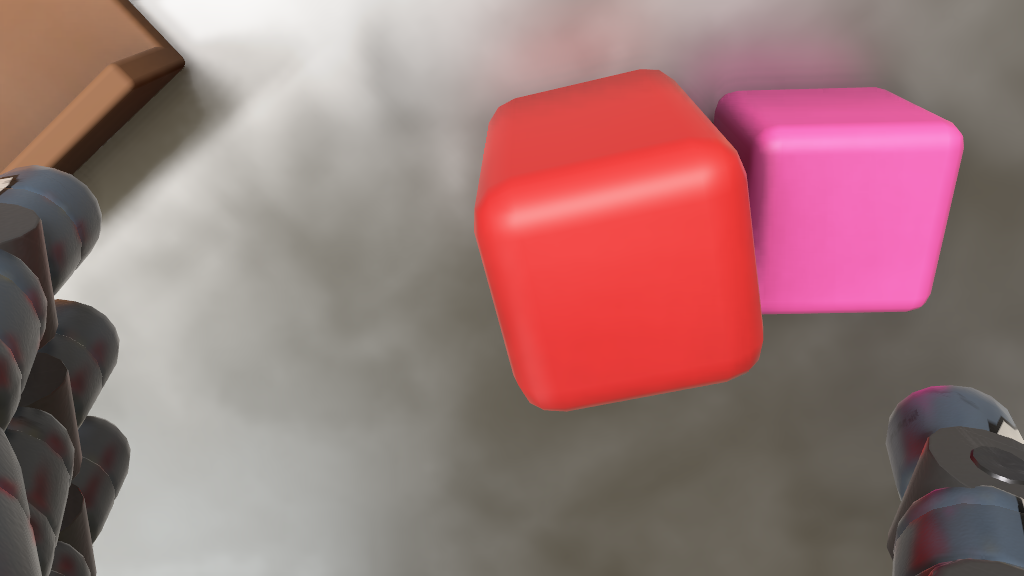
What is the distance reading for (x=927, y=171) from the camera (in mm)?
183

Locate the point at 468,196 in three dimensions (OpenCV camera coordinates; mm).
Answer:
(-13, -28, 240)

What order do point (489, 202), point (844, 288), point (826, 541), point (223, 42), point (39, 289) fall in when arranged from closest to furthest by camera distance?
1. point (39, 289)
2. point (489, 202)
3. point (844, 288)
4. point (223, 42)
5. point (826, 541)

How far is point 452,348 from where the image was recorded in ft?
0.863

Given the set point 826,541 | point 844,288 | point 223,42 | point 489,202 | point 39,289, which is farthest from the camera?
point 826,541

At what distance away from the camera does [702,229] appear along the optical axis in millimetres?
147

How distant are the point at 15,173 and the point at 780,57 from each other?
189mm

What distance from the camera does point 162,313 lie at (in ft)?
0.850

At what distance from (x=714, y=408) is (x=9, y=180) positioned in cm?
22.2

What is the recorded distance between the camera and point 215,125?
0.231m

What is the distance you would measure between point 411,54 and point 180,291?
0.110 metres

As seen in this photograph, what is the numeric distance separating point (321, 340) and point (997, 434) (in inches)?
7.85

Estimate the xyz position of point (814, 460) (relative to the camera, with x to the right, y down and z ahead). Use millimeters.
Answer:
(109, 62, 281)

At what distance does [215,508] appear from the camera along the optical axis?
29.5cm

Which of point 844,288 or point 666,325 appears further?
point 844,288

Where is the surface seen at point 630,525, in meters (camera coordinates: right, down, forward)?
(0.045, 0.090, 0.296)

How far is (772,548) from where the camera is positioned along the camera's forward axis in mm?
300

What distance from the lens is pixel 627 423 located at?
275 millimetres

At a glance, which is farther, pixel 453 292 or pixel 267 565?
pixel 267 565

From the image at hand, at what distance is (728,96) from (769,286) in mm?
57

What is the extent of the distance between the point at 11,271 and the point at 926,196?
184mm

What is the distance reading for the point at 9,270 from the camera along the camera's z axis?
91 mm

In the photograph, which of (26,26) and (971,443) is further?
(26,26)
